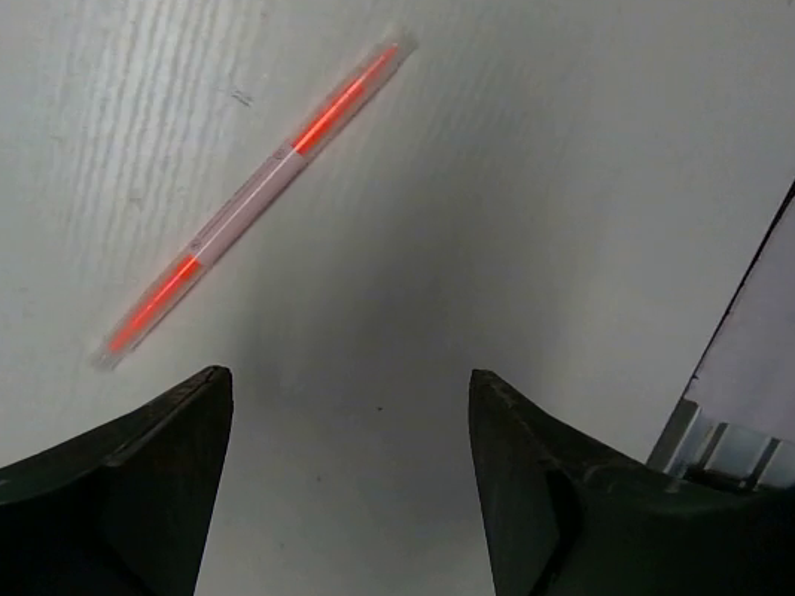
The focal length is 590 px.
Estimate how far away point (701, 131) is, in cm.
21.0
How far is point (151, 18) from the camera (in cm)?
17.7
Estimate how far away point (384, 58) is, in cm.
18.9
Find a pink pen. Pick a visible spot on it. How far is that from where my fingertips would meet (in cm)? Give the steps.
Where the fingertips would meet: at (347, 383), depth ≈ 14.9 cm
Pink pen: at (253, 200), depth ≈ 19.6 cm
Ahead = object depth - fingertip depth = 19.6 - 14.9 = 4.7 cm
Right of the fingertips ≈ -3.3 cm
Down from the fingertips ≈ -5.6 cm
Distance = sqrt(ahead^2 + right^2 + down^2) = sqrt(4.7^2 + (-3.3)^2 + (-5.6)^2) = 8.0 cm
